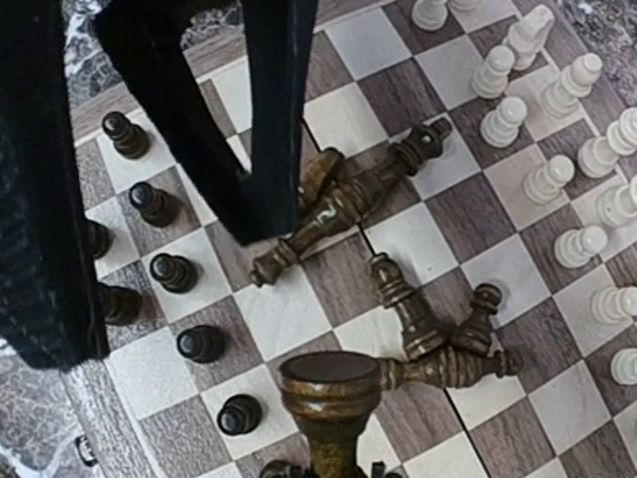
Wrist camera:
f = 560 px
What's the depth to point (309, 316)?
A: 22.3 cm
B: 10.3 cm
A
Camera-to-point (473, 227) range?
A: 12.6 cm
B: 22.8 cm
B
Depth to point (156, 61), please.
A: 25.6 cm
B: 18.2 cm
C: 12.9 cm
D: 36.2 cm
C
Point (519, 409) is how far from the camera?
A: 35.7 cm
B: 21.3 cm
B
